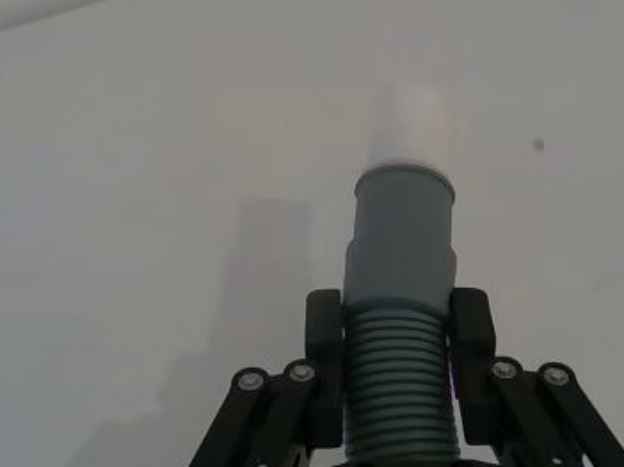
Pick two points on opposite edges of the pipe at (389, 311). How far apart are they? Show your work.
Real span ≈ 2.6 cm
Edges: (344, 311), (448, 311)
Span in the image = 448 − 344 = 104 px
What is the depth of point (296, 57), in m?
0.314
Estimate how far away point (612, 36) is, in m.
0.344
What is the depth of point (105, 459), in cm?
20.6
